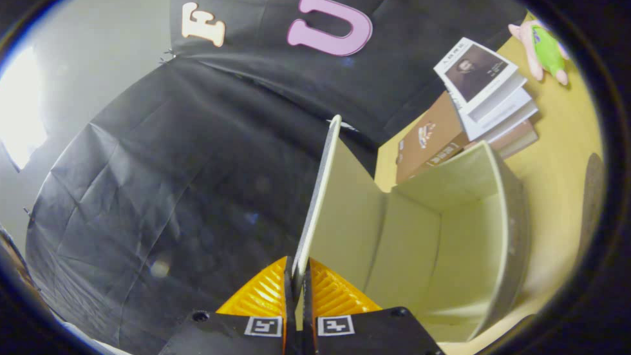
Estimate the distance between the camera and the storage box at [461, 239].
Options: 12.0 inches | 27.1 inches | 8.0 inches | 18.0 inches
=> 12.0 inches
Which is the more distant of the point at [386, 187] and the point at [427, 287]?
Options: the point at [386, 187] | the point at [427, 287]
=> the point at [386, 187]
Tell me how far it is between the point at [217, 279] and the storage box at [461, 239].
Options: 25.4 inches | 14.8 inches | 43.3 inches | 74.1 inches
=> 25.4 inches
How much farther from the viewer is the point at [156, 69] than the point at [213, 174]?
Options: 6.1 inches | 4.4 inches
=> 6.1 inches
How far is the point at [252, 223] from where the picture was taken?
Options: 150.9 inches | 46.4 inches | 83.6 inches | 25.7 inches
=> 25.7 inches
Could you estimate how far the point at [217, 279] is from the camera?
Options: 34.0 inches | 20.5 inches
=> 20.5 inches
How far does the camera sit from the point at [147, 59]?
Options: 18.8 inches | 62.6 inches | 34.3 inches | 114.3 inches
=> 34.3 inches
